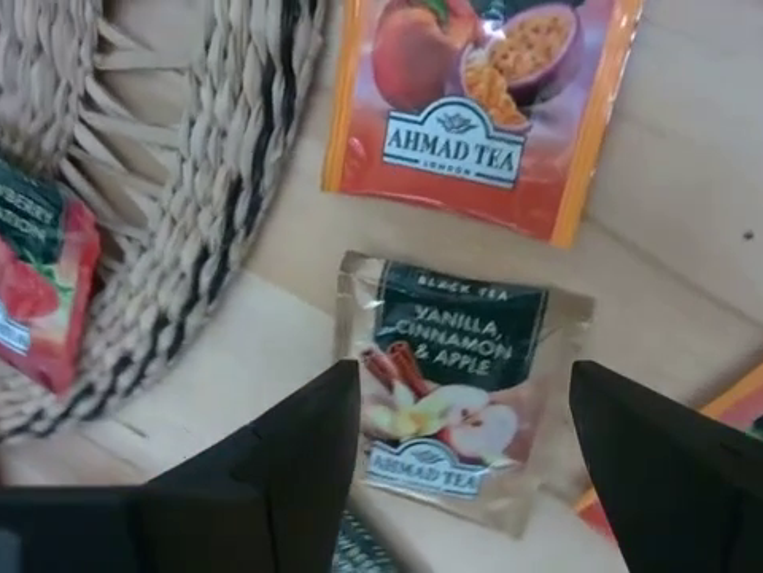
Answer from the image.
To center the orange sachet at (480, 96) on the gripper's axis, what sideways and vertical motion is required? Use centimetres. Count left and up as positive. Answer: (-0.4, 5.5)
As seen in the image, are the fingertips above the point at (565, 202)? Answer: no
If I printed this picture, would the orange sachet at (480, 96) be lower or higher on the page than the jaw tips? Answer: higher
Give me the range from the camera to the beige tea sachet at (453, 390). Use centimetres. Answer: 14.1
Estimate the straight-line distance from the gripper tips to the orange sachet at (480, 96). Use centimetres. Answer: 6.3
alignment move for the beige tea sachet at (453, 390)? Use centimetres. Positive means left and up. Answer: (0.1, -1.9)
